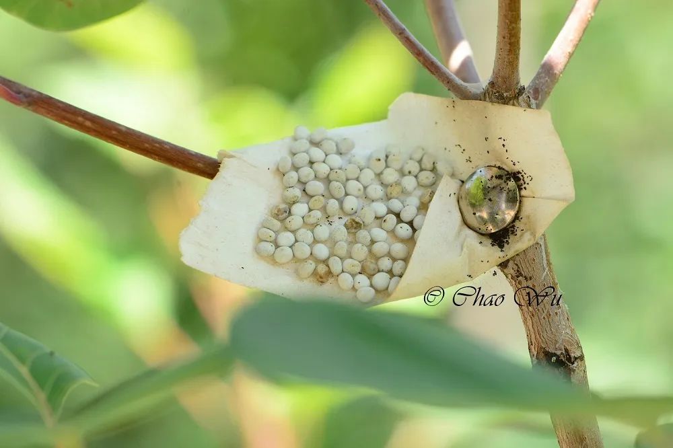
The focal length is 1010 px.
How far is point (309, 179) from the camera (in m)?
0.15
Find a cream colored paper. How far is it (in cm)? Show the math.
Location: (443, 220)
Edge pixels: (180, 241), (567, 161)
Span in pixels = sqrt((567 - 180)^2 + (241 - 161)^2) = 395 px
Actual span: about 5.5 cm
Depth = focal length * actual span / span in pixels = 1010 * 5.5 / 395 = 14.1 cm
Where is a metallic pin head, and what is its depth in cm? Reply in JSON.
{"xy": [488, 200], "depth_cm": 14.0}
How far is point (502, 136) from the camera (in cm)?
14.1
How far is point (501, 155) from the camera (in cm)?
14.2
